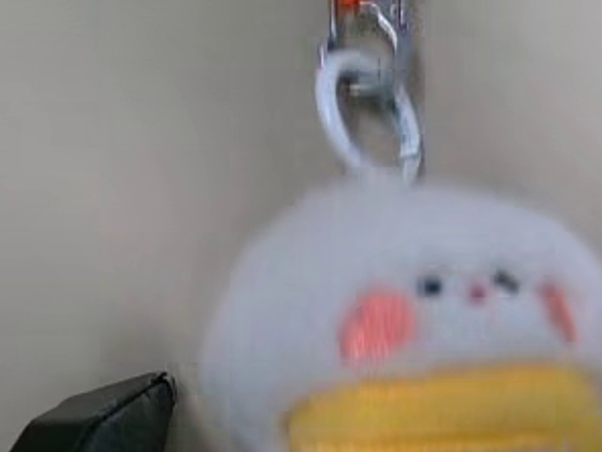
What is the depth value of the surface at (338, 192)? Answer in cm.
Roughly 10.8cm
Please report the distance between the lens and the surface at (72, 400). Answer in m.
Roughly 0.085m
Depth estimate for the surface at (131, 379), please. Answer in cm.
Roughly 10.5cm
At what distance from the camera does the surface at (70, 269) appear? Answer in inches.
Roughly 4.3in
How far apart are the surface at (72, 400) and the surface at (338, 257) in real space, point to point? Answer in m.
Roughly 0.034m
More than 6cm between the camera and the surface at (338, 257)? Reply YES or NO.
YES
